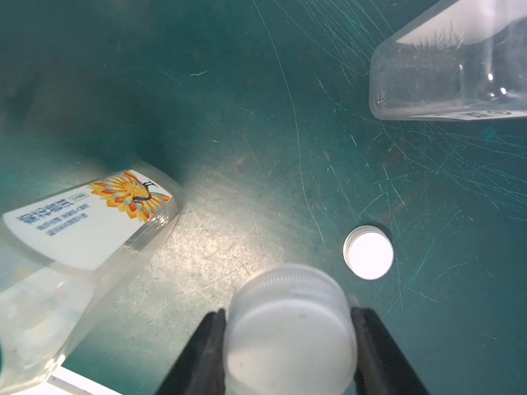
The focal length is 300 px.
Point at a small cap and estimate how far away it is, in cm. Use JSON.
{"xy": [369, 255], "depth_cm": 25.7}
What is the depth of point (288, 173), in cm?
25.6
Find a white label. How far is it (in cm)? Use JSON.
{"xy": [76, 226], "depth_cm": 14.2}
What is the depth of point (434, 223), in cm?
26.9
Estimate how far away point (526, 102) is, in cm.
13.0
